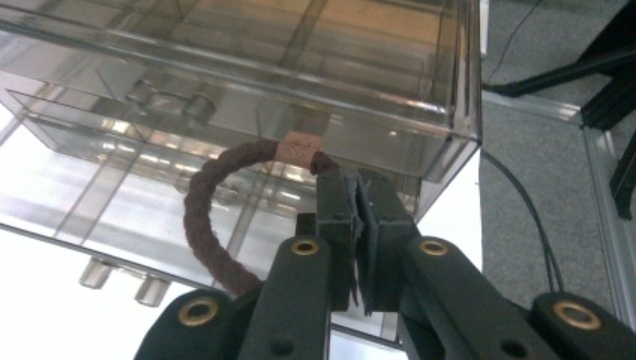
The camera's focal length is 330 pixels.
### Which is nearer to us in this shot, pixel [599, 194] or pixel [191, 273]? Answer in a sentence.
I'd say pixel [191, 273].

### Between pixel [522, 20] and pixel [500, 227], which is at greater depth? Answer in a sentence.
That's pixel [522, 20].

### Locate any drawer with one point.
[113, 186]

